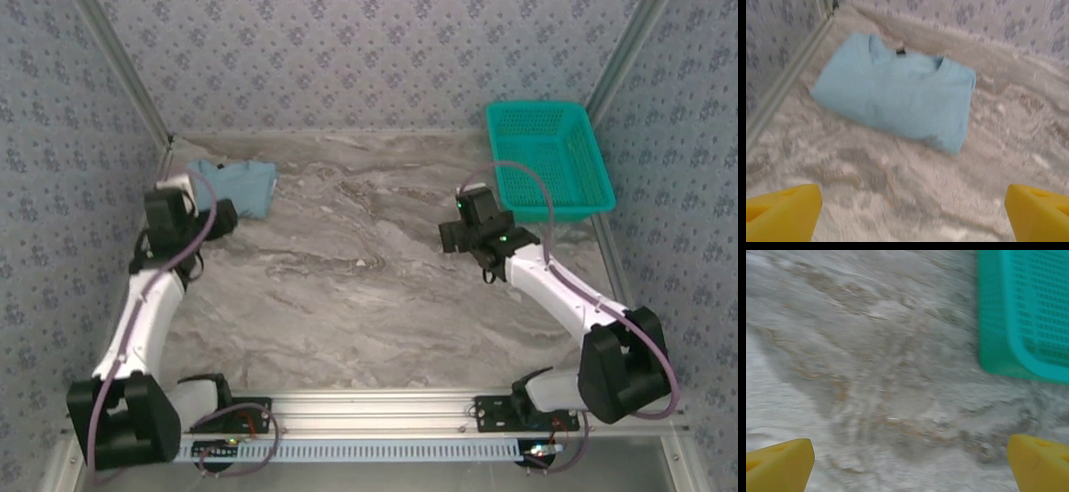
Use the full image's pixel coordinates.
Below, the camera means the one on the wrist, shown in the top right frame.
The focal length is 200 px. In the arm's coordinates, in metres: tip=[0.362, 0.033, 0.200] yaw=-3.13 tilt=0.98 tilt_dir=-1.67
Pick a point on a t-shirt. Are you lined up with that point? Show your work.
T-shirt: at (897, 93)
Where the gripper would land if lowered vertically: (889, 220)
Gap right in the picture ≈ 0.000 m
Gap up in the picture ≈ 0.169 m
Picture right, in the arm's axes = (cos(yaw), sin(yaw)) = (cos(-3.13), sin(-3.13)) = (-1.000, -0.012)
Picture up, in the arm's axes = (-sin(yaw), cos(yaw)) = (0.012, -1.000)
Move = gap right × picture right + gap up × picture up = 0.000 × (-1.000, -0.012) + 0.169 × (0.012, -1.000) = (0.002, -0.169) m
New position = tip + move = (0.362, 0.033) + (0.002, -0.169) = (0.364, -0.136) m
Length of the move = √(0.002² + (-0.169)²) = 0.169 m
Lined up (within 0.02 m)? 0.169 ≥ 0.02, so no
